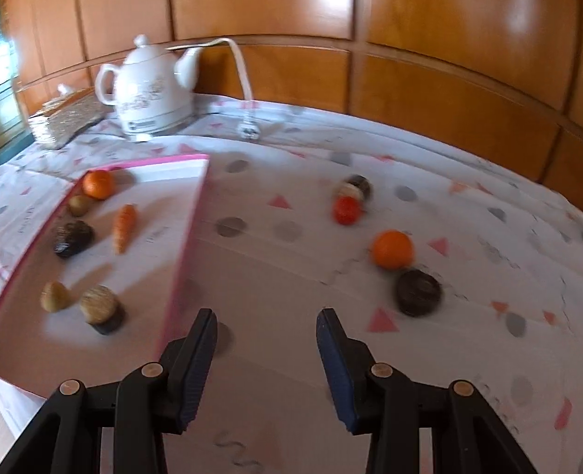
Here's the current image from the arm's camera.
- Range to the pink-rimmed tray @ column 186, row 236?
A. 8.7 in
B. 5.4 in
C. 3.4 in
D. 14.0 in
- A. 8.7 in
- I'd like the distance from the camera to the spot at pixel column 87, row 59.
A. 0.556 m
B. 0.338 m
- A. 0.556 m
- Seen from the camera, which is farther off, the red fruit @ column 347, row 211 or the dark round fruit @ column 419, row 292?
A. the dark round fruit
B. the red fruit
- B. the red fruit
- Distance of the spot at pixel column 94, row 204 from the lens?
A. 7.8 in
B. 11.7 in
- B. 11.7 in
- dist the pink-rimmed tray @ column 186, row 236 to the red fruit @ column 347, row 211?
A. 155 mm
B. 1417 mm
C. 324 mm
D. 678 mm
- A. 155 mm
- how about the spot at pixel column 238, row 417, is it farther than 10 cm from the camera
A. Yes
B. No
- A. Yes
